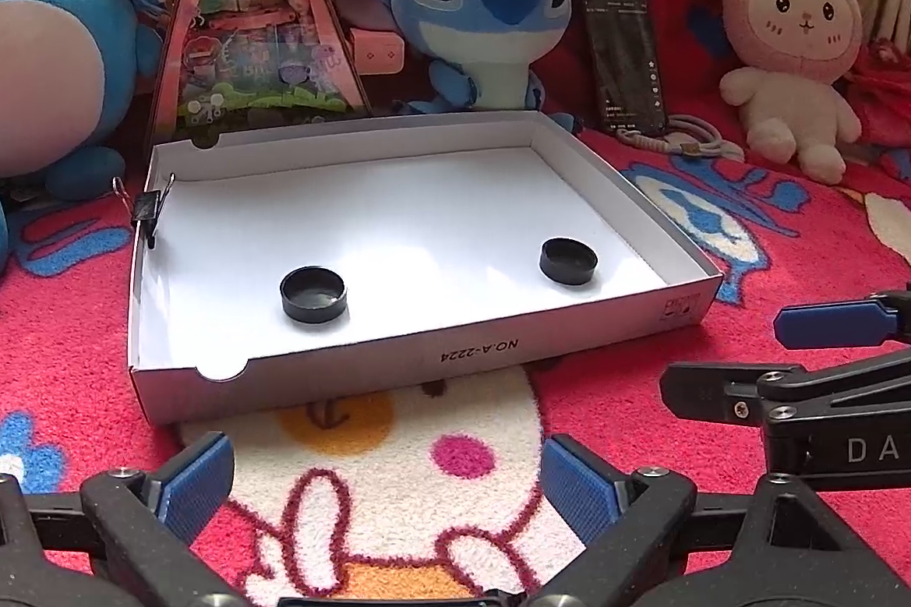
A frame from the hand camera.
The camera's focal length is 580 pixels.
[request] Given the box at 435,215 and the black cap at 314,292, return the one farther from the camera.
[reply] the box
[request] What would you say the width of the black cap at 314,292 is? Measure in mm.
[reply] 33 mm
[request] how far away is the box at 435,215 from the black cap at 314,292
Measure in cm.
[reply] 11 cm
